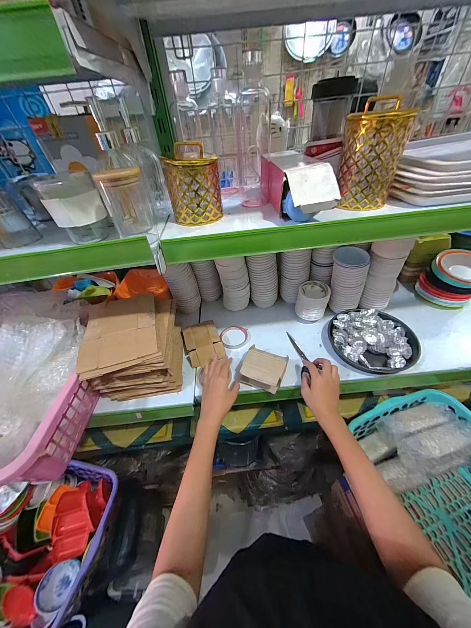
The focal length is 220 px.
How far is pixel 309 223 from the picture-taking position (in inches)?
15.81

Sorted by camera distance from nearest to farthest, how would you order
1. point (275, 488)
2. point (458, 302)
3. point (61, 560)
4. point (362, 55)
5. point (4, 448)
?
point (4, 448)
point (61, 560)
point (458, 302)
point (275, 488)
point (362, 55)

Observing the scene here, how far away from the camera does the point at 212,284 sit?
0.74 meters

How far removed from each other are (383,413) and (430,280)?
470 mm

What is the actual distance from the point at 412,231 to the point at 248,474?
1160 mm

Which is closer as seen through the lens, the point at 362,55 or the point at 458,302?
the point at 458,302

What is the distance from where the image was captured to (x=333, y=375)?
1.676 feet

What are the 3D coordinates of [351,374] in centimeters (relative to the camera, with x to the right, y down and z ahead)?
(29.2, 15.1, 56.4)

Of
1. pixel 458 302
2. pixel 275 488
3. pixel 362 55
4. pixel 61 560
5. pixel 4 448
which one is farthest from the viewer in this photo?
pixel 362 55

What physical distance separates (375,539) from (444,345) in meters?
0.52

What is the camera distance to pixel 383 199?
41.4 centimetres

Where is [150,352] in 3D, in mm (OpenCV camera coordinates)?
(-181, 82, 474)

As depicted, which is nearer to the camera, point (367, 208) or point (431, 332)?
point (367, 208)

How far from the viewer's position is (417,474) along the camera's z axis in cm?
52.1

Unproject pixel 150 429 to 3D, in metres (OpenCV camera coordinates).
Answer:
(-0.245, 0.332, 0.644)

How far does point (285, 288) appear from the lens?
2.432 ft

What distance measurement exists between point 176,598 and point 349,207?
0.66 m

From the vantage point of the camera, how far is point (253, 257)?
0.65 meters

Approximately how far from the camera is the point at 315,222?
1.306 feet

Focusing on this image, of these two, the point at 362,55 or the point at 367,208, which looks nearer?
the point at 367,208

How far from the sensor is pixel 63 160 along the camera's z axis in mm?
393

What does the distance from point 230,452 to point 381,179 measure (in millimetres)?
920

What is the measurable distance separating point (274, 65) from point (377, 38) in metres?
0.74
